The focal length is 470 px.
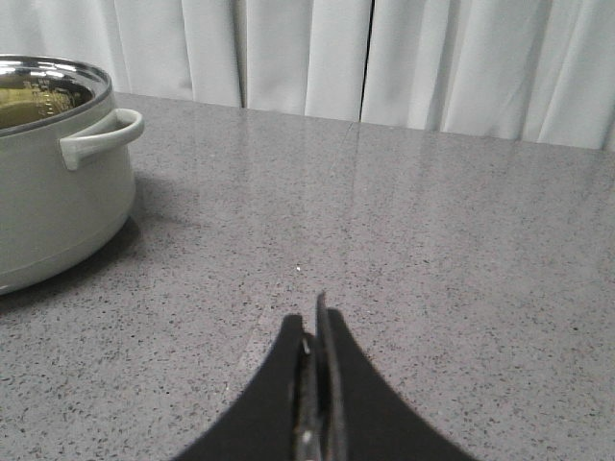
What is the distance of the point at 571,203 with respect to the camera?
550 mm

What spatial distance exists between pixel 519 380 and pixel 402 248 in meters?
0.163

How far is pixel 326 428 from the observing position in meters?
0.089

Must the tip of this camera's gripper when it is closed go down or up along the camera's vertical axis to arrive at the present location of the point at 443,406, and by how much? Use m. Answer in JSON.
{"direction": "down", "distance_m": 0.088}

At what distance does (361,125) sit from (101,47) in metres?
0.460

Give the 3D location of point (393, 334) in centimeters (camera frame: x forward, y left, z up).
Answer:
(35.7, -6.7, -8.7)

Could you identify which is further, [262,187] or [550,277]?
[262,187]

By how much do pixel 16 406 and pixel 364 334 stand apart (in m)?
0.231

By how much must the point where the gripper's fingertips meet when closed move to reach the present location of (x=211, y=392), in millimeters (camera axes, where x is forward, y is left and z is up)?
(189, 62, -79)

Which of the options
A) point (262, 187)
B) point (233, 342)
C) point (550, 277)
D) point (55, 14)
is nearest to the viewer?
point (233, 342)

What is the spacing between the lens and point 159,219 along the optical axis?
1.583 feet

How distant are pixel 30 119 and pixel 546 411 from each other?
0.499m

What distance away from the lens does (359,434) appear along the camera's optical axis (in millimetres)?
66

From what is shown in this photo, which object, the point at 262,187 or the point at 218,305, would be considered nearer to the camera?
the point at 218,305

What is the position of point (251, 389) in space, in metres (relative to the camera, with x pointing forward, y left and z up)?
(0.080, 0.009, -0.029)

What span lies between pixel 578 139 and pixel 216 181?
529 millimetres

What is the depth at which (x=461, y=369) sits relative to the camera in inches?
13.04

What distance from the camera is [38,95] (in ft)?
1.523

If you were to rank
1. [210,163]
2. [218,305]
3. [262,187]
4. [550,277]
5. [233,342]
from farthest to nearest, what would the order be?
[210,163] → [262,187] → [550,277] → [218,305] → [233,342]

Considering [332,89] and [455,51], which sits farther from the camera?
[332,89]

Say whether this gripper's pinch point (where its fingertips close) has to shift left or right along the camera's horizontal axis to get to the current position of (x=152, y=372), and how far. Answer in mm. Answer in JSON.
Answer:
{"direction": "left", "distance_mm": 104}

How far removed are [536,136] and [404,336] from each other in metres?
0.502

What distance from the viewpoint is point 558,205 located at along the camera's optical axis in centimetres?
54.7

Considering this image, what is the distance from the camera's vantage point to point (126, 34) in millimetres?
779

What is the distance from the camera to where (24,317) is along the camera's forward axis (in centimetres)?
35.5

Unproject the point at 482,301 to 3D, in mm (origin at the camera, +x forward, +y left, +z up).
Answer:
(395, -148, -68)

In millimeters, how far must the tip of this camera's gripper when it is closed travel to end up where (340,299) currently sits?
275
